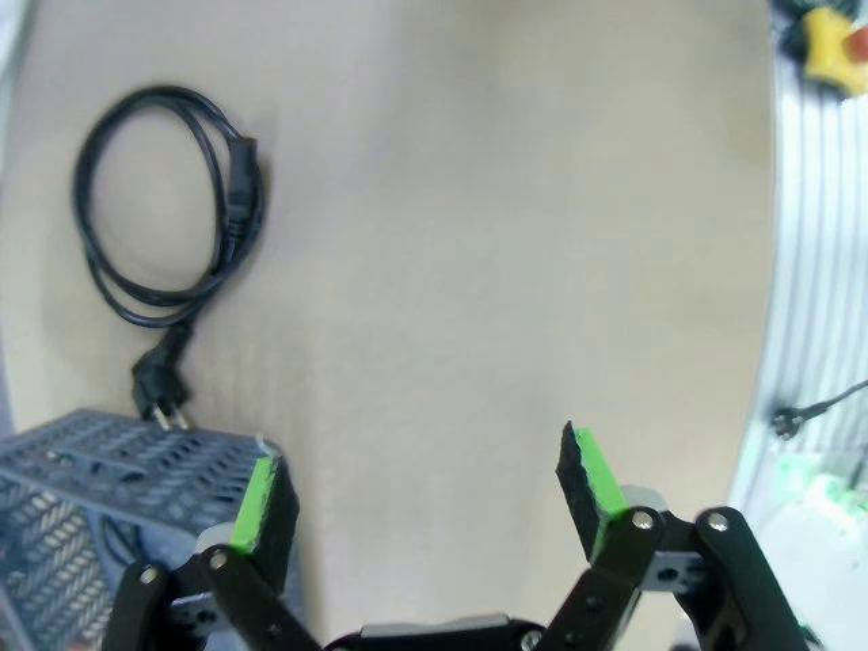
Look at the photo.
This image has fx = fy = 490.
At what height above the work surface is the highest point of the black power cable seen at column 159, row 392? 1.3 inches
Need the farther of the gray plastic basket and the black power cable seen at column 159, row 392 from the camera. The black power cable
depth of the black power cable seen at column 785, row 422 15.8 inches
